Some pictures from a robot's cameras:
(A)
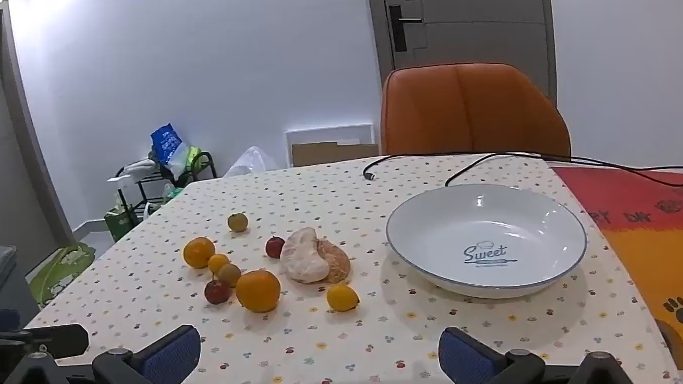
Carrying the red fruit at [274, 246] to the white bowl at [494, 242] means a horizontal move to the right in the frame.
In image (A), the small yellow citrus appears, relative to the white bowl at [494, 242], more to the left.
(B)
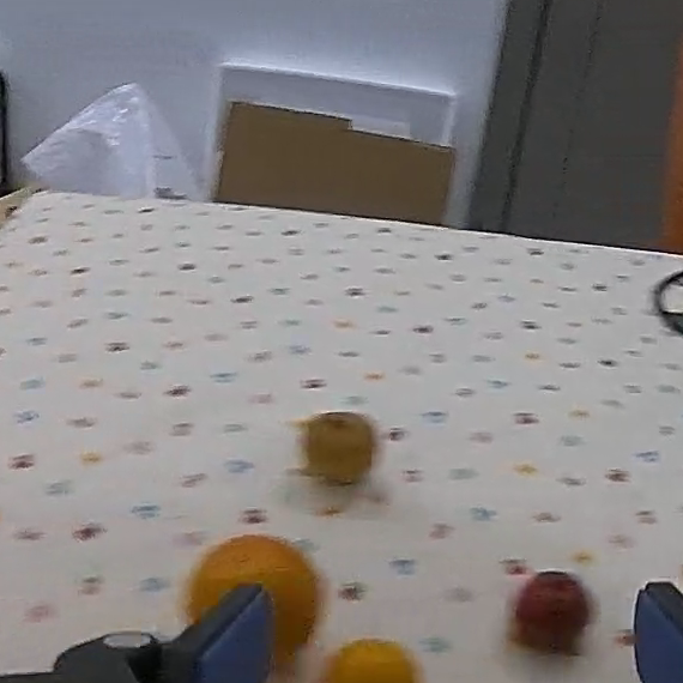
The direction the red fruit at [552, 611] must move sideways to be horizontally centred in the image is left.
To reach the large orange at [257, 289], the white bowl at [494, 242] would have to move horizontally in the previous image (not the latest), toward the left.
